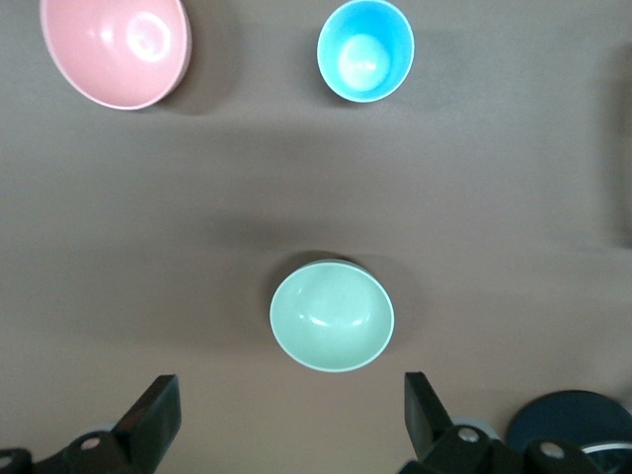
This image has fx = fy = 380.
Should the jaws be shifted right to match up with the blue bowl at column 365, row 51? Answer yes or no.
Yes
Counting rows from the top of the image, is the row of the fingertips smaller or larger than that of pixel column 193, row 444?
Smaller
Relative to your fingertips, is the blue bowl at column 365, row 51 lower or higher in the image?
Higher
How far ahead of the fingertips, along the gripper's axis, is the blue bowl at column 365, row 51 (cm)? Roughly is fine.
24
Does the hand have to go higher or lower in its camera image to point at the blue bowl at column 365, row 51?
up
